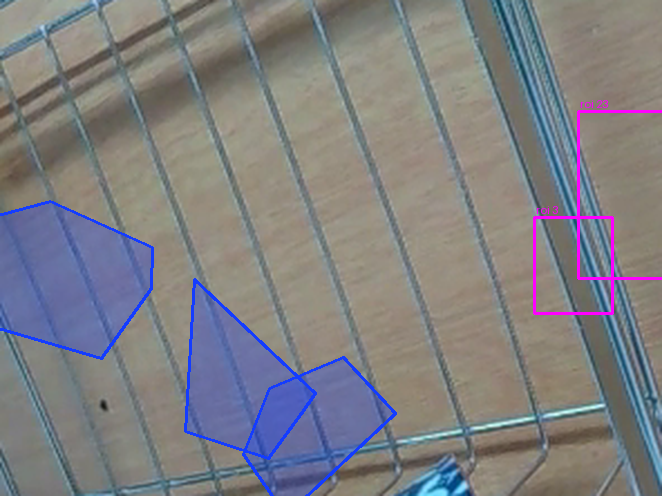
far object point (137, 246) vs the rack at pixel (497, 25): point (137, 246)
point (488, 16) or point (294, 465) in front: point (488, 16)
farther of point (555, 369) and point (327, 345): point (327, 345)
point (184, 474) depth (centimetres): 42.2
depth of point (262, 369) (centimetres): 38.2
